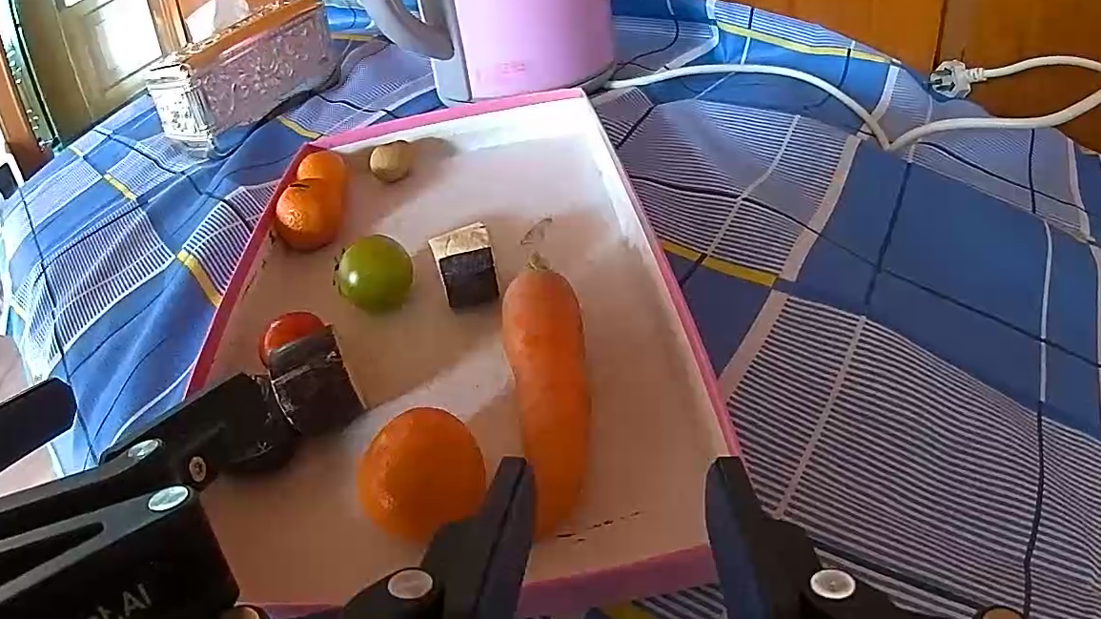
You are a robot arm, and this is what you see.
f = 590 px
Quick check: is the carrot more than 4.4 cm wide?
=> No
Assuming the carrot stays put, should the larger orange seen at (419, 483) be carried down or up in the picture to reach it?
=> Up
